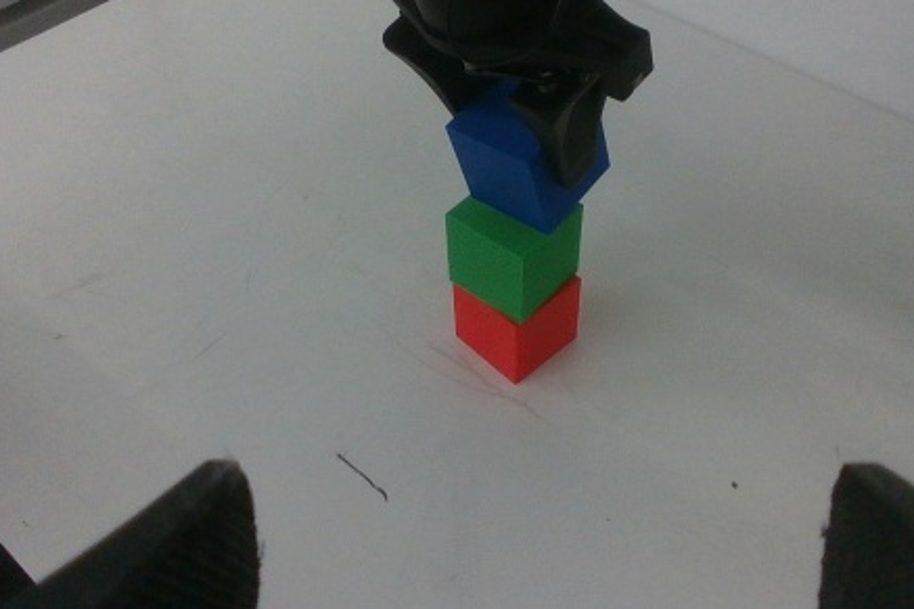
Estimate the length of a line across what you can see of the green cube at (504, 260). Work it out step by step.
Real size ≈ 6.7 cm
Edges: (448, 257), (577, 265)
Apparent size = √((577 - 448)² + (265 - 257)²) = 129 px
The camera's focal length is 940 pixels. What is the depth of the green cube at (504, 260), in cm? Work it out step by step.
Depth = focal length × real size / apparent size = 940 × 6.7 / 129 = 48.8 cm
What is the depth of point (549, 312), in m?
0.50
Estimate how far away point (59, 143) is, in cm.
65.6
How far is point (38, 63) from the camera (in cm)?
71.9
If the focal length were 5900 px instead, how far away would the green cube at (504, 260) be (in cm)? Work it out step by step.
Depth = focal length × real size / apparent size = 5900 × 6.7 / 129 = 306.4 cm
